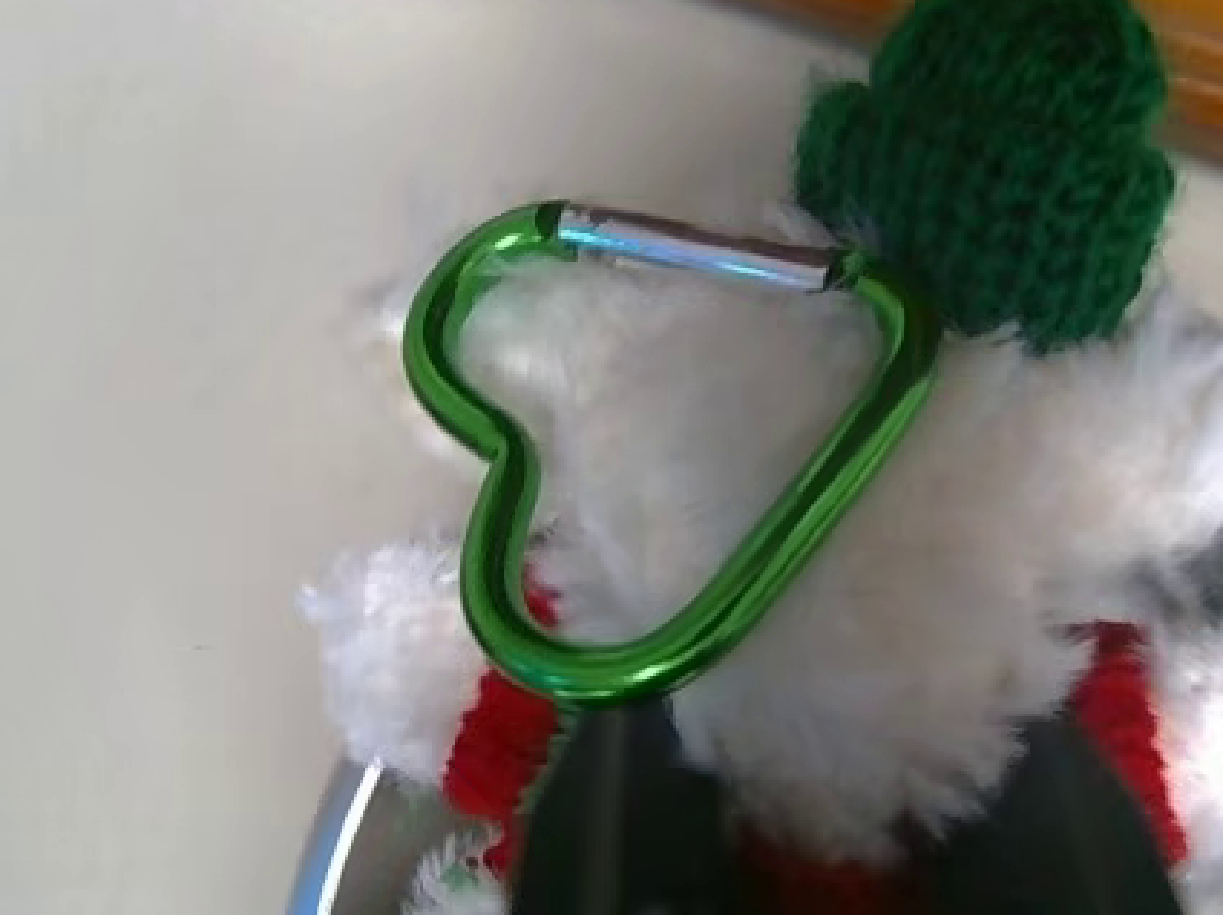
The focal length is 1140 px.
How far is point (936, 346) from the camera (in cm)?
8.0
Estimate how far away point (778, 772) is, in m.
0.075
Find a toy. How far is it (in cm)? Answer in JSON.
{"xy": [1097, 424], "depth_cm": 8.0}
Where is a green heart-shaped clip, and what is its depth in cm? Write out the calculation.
Location: (588, 674)
Opposite edges: (466, 610), (757, 242)
Size in the image = sqrt((757 - 466)^2 + (610 - 242)^2) = 469 px
Real size: about 3.4 cm
Distance from the camera = focal length * real size / size in the image = 1140 * 3.4 / 469 = 8.3 cm
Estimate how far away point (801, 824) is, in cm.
7.5
